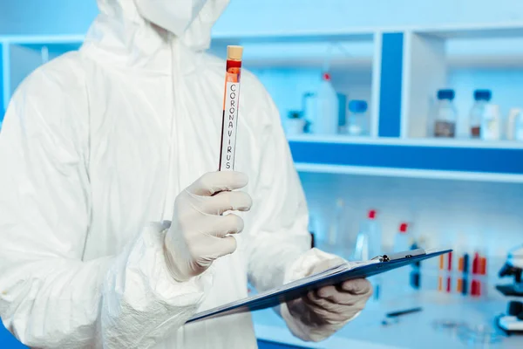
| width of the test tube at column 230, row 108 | 1.5 cm |
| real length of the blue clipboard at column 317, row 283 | 32.5 cm |
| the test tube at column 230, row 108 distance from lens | 110.3 cm |
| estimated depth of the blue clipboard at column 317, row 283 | 121.9 cm |
